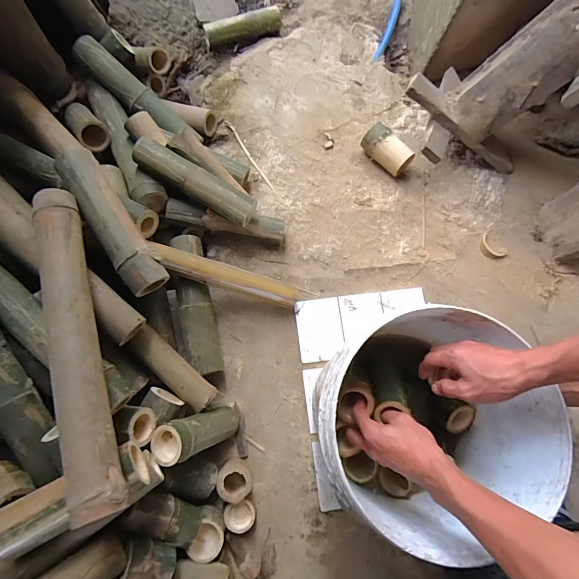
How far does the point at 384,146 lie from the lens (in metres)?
0.892

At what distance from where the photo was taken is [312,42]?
107.0 cm

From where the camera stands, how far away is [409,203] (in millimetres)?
913

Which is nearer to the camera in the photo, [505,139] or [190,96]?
[505,139]

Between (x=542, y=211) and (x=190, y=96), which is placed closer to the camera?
(x=542, y=211)

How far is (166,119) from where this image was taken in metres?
0.921

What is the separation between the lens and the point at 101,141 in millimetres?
830

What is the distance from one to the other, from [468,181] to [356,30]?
0.595 m

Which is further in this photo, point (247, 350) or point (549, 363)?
point (247, 350)

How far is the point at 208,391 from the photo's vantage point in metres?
0.667

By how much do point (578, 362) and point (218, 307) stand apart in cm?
63.4

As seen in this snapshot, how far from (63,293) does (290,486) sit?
551 millimetres

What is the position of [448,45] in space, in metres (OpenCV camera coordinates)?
(0.399, -0.613, 0.902)

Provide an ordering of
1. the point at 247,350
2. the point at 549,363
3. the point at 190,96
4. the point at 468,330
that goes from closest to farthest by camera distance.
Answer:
the point at 549,363
the point at 468,330
the point at 247,350
the point at 190,96

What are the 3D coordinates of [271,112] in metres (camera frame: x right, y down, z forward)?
(-0.052, -0.498, 1.008)

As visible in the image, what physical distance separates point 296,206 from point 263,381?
0.441 metres

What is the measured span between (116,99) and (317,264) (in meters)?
0.655

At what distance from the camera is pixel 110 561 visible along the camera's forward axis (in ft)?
1.638

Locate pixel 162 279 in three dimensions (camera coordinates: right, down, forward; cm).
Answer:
(-22.0, -1.7, 62.0)

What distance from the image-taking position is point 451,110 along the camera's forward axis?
84.3 centimetres

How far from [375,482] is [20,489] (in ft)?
1.694

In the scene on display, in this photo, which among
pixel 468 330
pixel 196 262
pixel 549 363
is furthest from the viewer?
pixel 196 262

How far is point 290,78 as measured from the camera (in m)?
1.043
